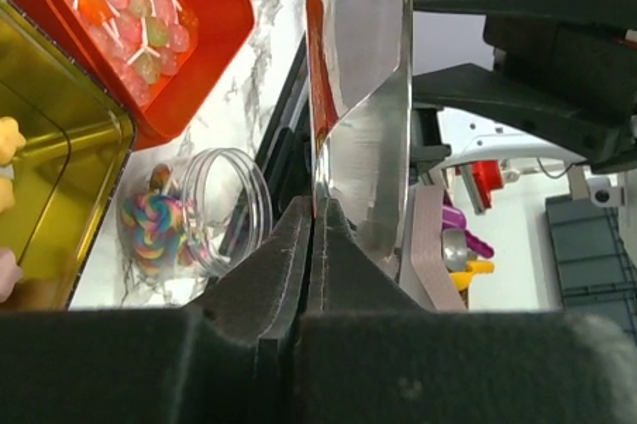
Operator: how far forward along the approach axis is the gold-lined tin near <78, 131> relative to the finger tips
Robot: about 11.5 centimetres
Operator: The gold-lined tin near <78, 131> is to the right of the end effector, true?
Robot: no
